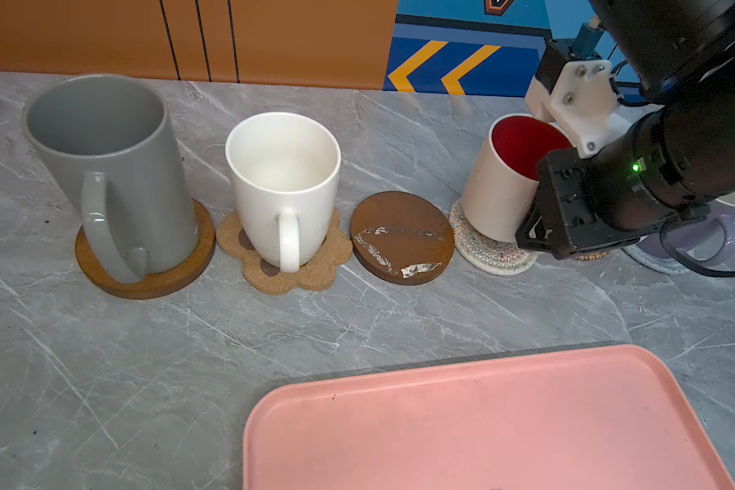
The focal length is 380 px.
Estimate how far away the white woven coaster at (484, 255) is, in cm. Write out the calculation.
Real size ≈ 9.4 cm
Edges: (449, 219), (523, 271)
Apparent size = √((523 - 449)² + (271 - 219)²) = 90 px
Depth = focal length × real size / apparent size = 380 × 9.4 / 90 = 39.7 cm
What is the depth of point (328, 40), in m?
0.495
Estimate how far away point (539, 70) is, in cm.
29.3
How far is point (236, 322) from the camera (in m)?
0.323
